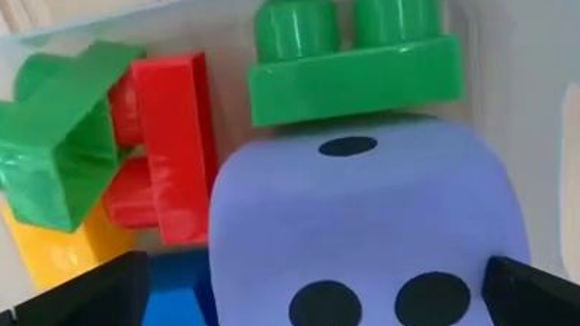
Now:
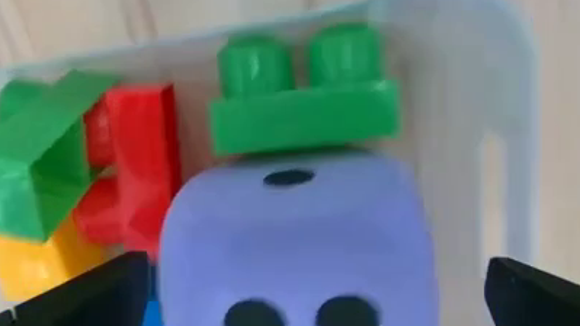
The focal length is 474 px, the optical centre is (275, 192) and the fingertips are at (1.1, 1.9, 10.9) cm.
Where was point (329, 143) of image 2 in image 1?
[385, 108]
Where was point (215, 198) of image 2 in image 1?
[266, 172]
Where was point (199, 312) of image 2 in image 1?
[259, 298]
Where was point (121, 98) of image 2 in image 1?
[148, 70]
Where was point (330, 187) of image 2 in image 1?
[396, 155]
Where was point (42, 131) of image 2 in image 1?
[66, 110]
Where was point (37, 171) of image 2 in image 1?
[61, 153]
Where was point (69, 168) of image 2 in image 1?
[95, 149]
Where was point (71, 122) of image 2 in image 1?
[96, 99]
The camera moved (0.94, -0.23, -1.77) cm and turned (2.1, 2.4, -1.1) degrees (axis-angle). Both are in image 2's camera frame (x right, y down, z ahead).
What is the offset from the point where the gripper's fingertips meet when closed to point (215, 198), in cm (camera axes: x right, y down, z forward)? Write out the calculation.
Match in image 1: (266, 172)
Lens distortion: small
Corrected for the turn = (266, 172) rotated by (-2.1, -2.4, 1.1) degrees = (246, 189)
Parallax in x = 246 - 215 = 31 px
Pixels from centre = 246 - 275 = -29 px
Depth = (focal length * move right - pixels from centre * move ahead) / parallax = (474 * 0.94 - (-29) * (-1.77)) / 31 = (445.56 - 51.33) / 31 = 394.23 / 31 = 12.7 cm
Right of the camera = (x - centre x) * depth / focal length = (215 - 275) * 12.7 / 474 = -1.6 cm
Down from the camera = (y - centre y) * depth / focal length = (198 - 192) * 12.7 / 474 = 0.2 cm
From the fingertips = (right, down, depth) - fingertips = (-1.6, 0.2, 12.7) - (1.1, 1.9, 10.9) = (-2.7, -1.7, 1.8) cm
Is that point where the fingertips would close? no
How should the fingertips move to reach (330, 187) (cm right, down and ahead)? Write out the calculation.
Match in image 1: (396, 155)
Lens distortion: small
Corrected for the turn = (396, 155) rotated by (-2.1, -2.4, 1.1) degrees = (375, 175)
Parallax in x = 375 - 330 = 45 px
Pixels from centre = 375 - 275 = 100 px
Depth = (focal length * move right - pixels from centre * move ahead) / parallax = (474 * 0.94 - 100 * (-1.77)) / 45 = (445.56 - (-177)) / 45 = 622.56 / 45 = 13.8 cm
Right of the camera = (x - centre x) * depth / focal length = (330 - 275) * 13.8 / 474 = 1.6 cm
Down from the camera = (y - centre y) * depth / focal length = (187 - 192) * 13.8 / 474 = -0.1 cm
From the fingertips = (right, down, depth) - fingertips = (1.6, -0.1, 13.8) - (1.1, 1.9, 10.9) = (0.5, -2.0, 2.9) cm
Is that point where the fingertips would close? no
